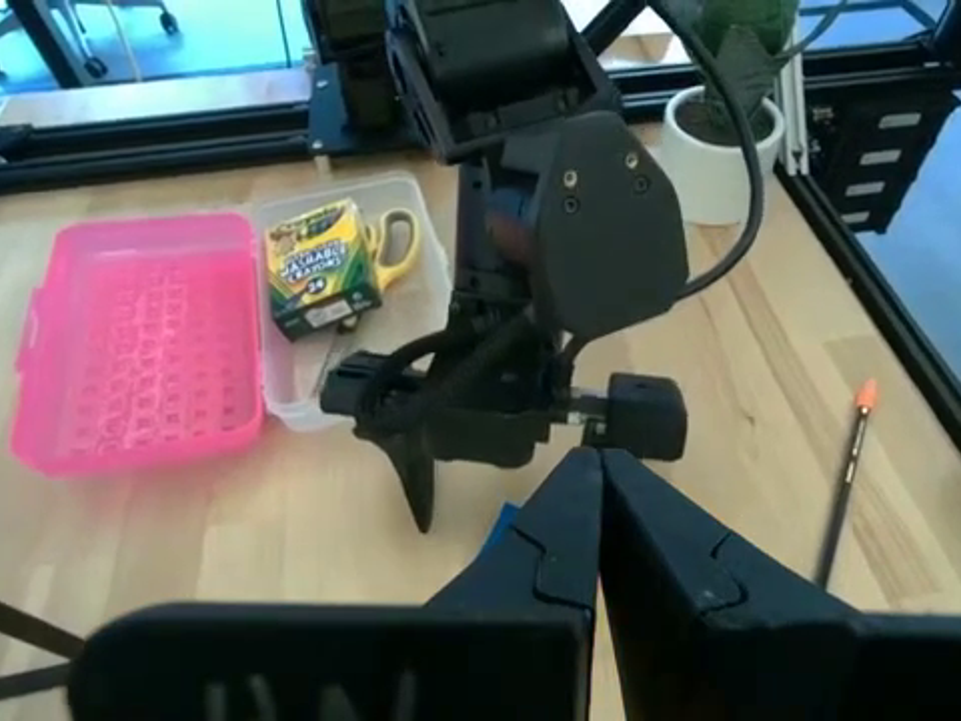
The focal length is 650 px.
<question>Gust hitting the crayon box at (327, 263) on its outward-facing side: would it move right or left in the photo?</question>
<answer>Right</answer>
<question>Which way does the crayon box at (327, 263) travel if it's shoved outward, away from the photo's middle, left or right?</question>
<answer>Left</answer>
